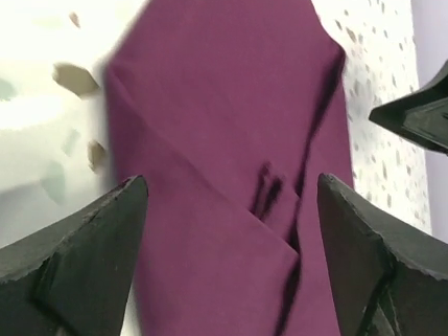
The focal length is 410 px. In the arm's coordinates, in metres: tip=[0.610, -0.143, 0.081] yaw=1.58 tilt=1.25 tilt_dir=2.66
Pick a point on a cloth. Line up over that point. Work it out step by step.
Cloth: pixel (226, 107)
Going straight down, the gripper lands at: (123, 179)
Offset right in the image: about 0.073 m
Offset up in the image: about 0.042 m
Image right, in the arm's axes = (cos(yaw), sin(yaw)) = (cos(1.58), sin(1.58)) = (-0.009, 1.000)
Image up, in the arm's axes = (-sin(yaw), cos(yaw)) = (-1.000, -0.009)
Move = offset right * image right + offset up * image up = 0.073 * (-0.009, 1.000) + 0.042 * (-1.000, -0.009) = (-0.043, 0.073) m
New position = tip + move = (0.610, -0.143) + (-0.043, 0.073) = (0.567, -0.070) m
Length of the move = sqrt((-0.043)^2 + 0.073^2) = 0.085 m
Lined up before the move (within 0.02 m)? 0.085 >= 0.02, so no
